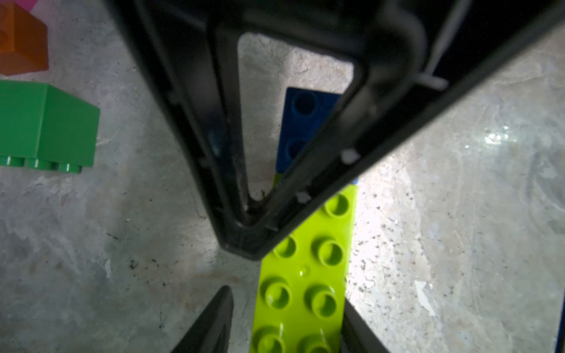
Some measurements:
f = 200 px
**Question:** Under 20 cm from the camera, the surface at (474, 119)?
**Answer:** yep

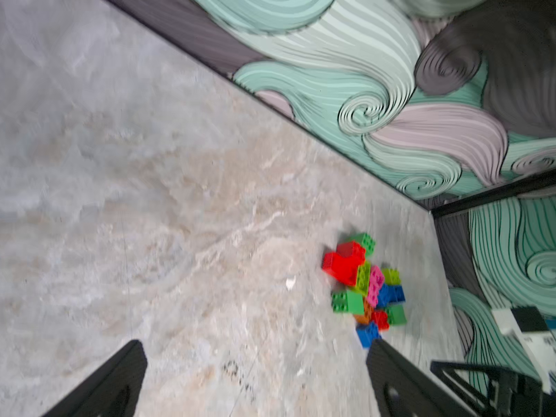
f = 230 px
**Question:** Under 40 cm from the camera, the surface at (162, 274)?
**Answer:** yep

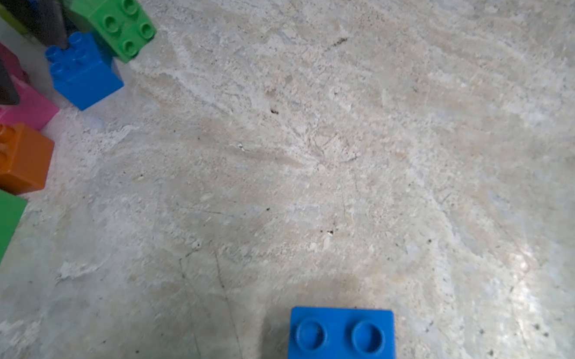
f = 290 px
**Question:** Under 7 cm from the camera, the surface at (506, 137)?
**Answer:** nope

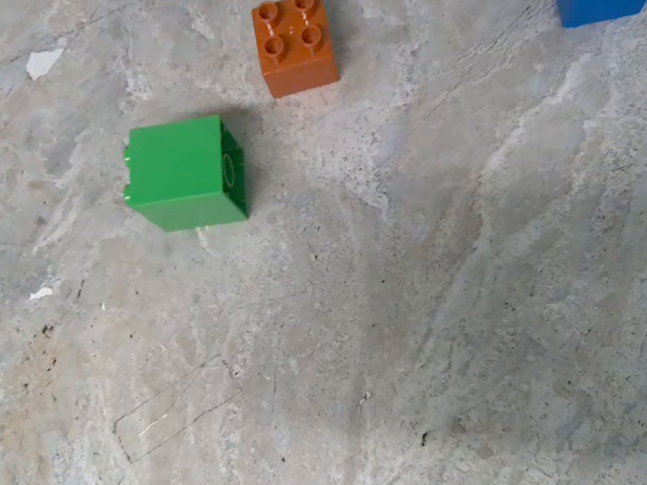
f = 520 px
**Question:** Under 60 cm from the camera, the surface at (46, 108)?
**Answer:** yep

